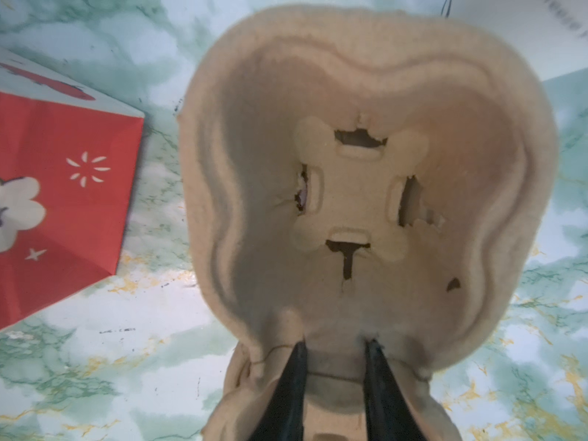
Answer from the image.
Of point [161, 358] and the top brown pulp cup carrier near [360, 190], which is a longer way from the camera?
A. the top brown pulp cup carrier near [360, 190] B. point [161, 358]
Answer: B.
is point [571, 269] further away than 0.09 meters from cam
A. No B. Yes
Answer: B.
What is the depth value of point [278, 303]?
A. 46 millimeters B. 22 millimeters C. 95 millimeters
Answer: C.
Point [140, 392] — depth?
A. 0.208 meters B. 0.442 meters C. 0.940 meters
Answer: A.
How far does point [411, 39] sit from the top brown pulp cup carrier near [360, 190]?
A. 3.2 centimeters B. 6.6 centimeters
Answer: B.
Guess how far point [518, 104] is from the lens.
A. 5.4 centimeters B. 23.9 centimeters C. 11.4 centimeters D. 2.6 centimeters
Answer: A.
